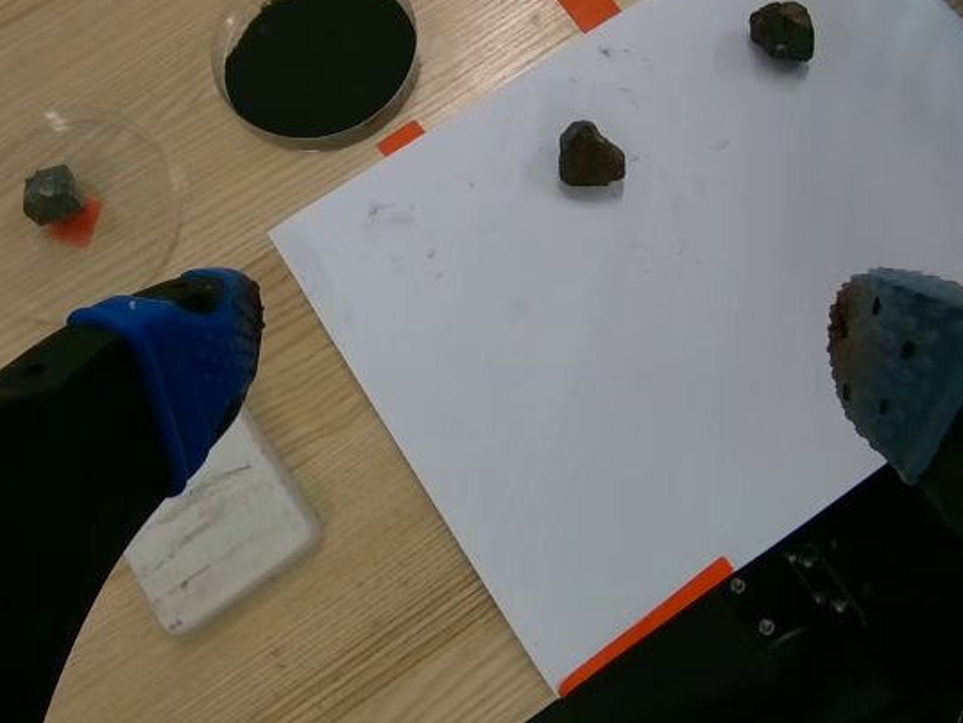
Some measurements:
1. How far off is the white paper sheet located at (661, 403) from the small dark brown rough stone located at (589, 154) in centimetres? Digits only.
10.0
2. What's the actual width across the small dark brown rough stone in centimetres? Digits only.
2.5
3. Depth reading at the small dark brown rough stone in centimetres? Digits only.
27.3
4. Range to the white paper sheet in centimetres? Digits only.
26.7
